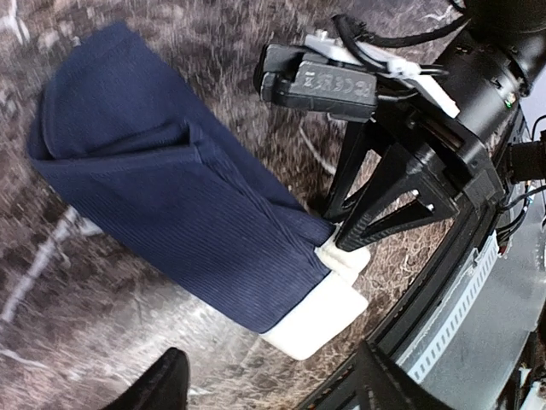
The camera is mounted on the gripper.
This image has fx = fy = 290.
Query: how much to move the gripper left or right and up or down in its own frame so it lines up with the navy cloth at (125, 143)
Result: The sideways and vertical offset from the gripper's axis to the navy cloth at (125, 143) is 0.08 meters left and 0.06 meters up.
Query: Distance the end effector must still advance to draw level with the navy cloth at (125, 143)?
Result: Along the gripper's pointing direction, the navy cloth at (125, 143) lies ahead of the fingertips by 0.09 meters.
